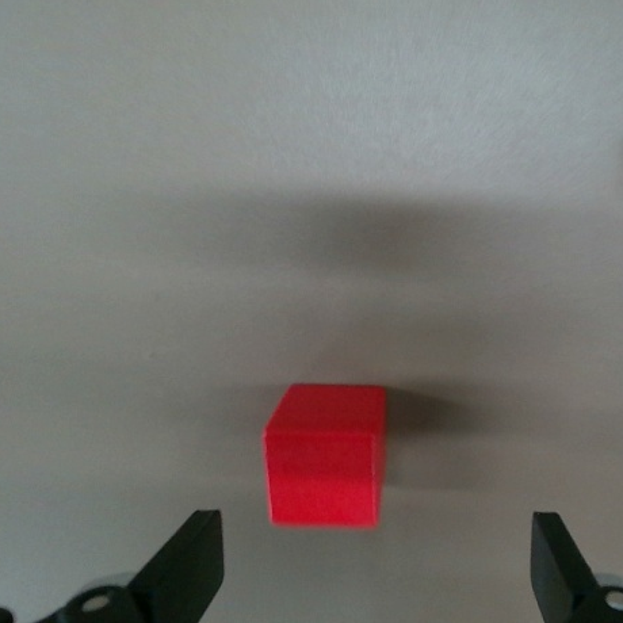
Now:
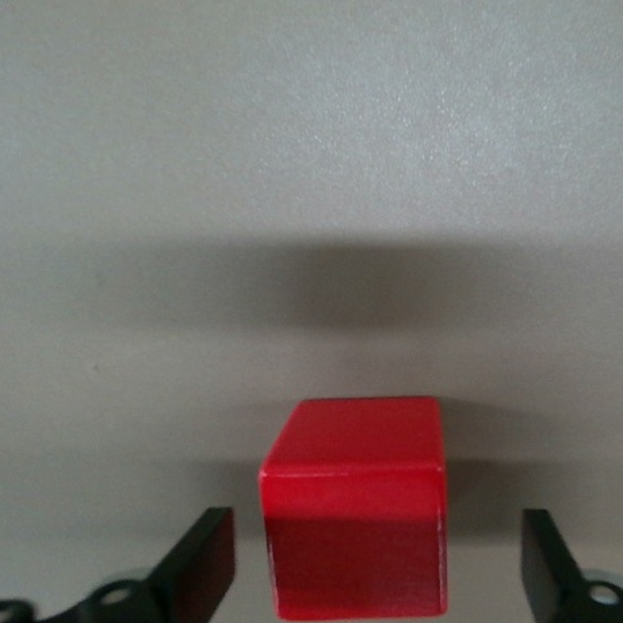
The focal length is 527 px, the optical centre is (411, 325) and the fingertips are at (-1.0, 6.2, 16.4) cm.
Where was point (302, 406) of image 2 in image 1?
[292, 389]
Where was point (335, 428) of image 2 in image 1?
[313, 402]
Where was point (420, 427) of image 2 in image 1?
[372, 409]
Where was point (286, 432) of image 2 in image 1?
[280, 408]
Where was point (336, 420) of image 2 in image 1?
[314, 396]
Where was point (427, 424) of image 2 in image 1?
[377, 407]
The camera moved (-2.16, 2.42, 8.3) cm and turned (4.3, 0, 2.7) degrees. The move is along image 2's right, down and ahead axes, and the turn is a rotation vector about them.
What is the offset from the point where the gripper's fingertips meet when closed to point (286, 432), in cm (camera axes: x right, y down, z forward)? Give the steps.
Same point in image 1: (280, 408)
Lens distortion: small, but the parallax is too slight for a reliable depth
Depth ≈ 14.9 cm
Right of the camera = (x − centre x) × depth ÷ focal length = (286 − 411) × 14.9 ÷ 527 = -3.5 cm
Down from the camera = (y − centre y) × depth ÷ focal length = (432 − 325) × 14.9 ÷ 527 = 3.0 cm
From the fingertips = (right, down, depth) − fingertips = (-3.5, 3.0, 14.9) − (-1.0, 6.2, 16.4) = (-2.5, -3.2, -1.5) cm
Is that point where the fingertips would close? no
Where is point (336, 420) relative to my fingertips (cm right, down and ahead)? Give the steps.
Same point in image 1: (314, 396)
Lens distortion: small
Corrected for the turn = (314, 396) rotated by (-4.3, 0, -2.7) degrees = (317, 441)
Shift in y = 441 − 420 = 21 px
Pixels from centre = 441 − 325 = 116 px
Depth = (focal length × move down − pixels from centre × move ahead) ÷ shift = (527 × 2.42 − 116 × 8.3) ÷ 21 = (1275.34 − 962.8) ÷ 21 = 312.54 ÷ 21 = 14.9 cm
Right of the camera = (x − centre x) × depth ÷ focal length = (336 − 411) × 14.9 ÷ 527 = -2.1 cm
Down from the camera = (y − centre y) × depth ÷ focal length = (420 − 325) × 14.9 ÷ 527 = 2.7 cm
From the fingertips = (right, down, depth) − fingertips = (-2.1, 2.7, 14.9) − (-1.0, 6.2, 16.4) = (-1.1, -3.5, -1.5) cm
Is that point where the fingertips would close? no
